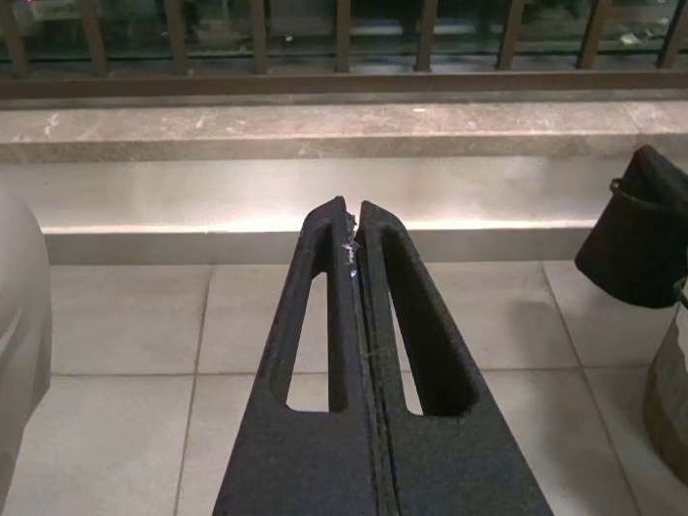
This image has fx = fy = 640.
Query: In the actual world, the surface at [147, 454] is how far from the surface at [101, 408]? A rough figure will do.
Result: approximately 0.11 m
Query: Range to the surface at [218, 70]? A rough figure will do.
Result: approximately 0.97 m
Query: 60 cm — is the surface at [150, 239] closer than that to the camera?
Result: nope
